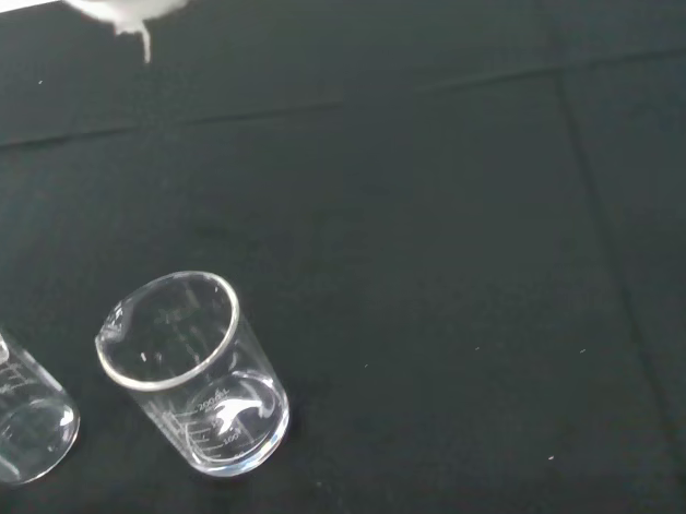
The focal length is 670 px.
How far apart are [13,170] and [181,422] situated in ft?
1.335

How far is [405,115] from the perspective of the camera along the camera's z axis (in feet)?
1.814

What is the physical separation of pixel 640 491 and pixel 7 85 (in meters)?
0.726

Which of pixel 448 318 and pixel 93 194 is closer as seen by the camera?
pixel 448 318

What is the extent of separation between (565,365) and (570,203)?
129mm

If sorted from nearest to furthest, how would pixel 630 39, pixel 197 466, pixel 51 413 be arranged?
pixel 197 466 → pixel 51 413 → pixel 630 39

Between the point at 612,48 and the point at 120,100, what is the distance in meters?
0.456

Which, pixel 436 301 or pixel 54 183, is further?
pixel 54 183

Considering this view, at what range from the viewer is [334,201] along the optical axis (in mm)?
497

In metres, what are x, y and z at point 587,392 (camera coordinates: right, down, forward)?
(0.128, 0.071, 0.351)

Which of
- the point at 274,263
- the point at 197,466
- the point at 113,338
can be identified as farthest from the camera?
the point at 274,263

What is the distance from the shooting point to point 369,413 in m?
0.368

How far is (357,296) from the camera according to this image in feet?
1.405

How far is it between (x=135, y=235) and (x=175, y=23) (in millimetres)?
348

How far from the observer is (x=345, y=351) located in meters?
0.400

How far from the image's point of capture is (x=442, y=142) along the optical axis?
0.518 meters

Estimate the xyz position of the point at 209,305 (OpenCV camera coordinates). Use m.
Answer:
(-0.068, 0.024, 0.339)

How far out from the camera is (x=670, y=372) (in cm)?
34.9

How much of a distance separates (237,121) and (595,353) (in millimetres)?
372

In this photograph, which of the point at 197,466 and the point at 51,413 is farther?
the point at 51,413

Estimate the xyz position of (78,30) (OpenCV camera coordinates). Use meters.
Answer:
(-0.315, -0.271, 0.803)

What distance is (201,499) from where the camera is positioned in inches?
13.91

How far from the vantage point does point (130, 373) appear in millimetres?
324
